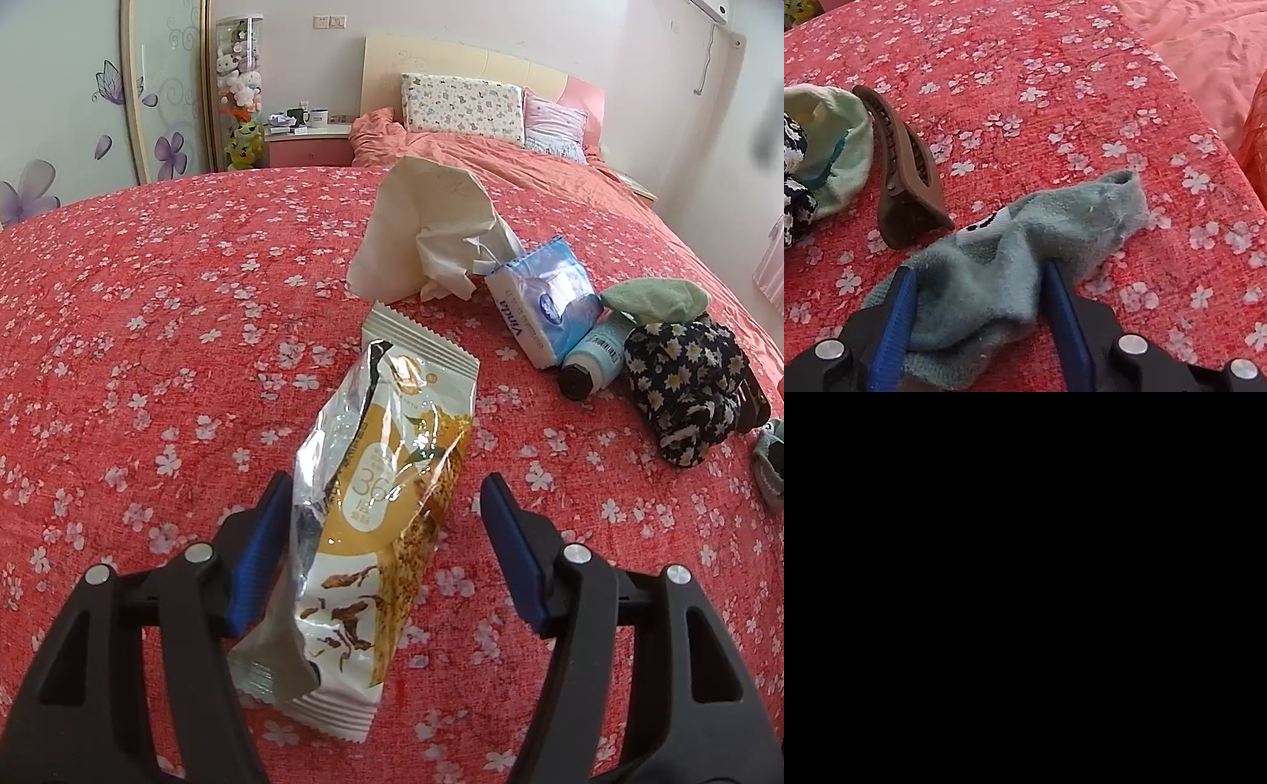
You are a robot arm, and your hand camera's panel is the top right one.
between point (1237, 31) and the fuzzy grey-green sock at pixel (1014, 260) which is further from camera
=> point (1237, 31)
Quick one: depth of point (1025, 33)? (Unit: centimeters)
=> 23.1 centimeters
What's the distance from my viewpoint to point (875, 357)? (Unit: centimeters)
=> 7.4 centimeters
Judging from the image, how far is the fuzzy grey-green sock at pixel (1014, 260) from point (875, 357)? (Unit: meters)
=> 0.051 meters
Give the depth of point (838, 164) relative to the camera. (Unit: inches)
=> 6.4 inches
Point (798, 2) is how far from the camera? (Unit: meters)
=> 1.646 meters
